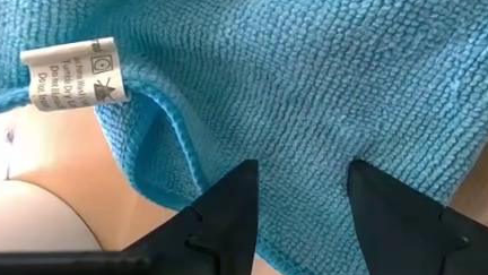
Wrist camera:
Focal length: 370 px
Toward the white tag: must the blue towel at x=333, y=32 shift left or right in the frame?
Left
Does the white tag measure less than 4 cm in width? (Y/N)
Y
